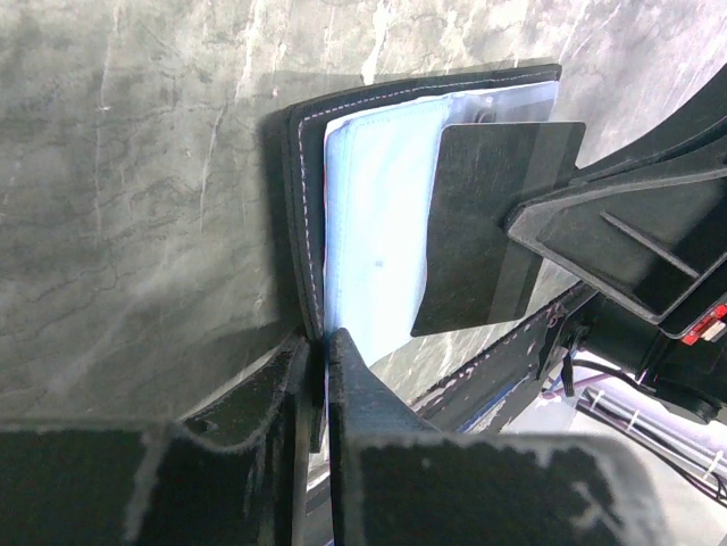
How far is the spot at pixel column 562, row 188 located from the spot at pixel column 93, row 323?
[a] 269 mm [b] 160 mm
b

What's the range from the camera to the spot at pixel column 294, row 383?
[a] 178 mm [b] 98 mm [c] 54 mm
b

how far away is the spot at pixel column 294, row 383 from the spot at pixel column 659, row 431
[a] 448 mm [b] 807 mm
b

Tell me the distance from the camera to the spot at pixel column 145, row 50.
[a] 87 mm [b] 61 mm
a

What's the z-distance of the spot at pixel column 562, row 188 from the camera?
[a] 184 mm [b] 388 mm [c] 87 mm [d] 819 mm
a

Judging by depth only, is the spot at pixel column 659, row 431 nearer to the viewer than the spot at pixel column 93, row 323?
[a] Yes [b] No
b

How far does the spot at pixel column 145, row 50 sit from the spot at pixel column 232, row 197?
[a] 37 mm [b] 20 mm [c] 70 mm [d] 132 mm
a

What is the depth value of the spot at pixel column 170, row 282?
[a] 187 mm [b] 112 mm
b

